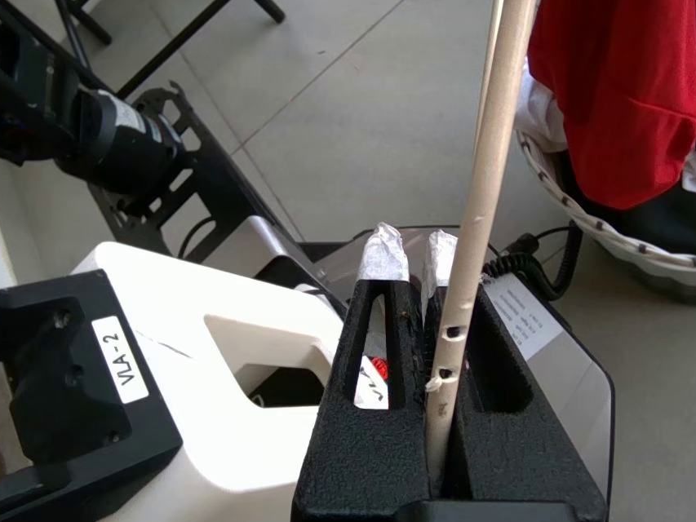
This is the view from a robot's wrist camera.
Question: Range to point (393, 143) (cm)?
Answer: 101.1 centimeters.

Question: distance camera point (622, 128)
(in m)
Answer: 0.399 meters.

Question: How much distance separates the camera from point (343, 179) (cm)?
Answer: 103.9 centimeters.

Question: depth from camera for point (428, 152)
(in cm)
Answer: 97.5 centimeters.

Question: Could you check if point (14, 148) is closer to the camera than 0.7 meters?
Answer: Yes.

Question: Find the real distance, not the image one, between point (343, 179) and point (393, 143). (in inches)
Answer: 4.7 inches.

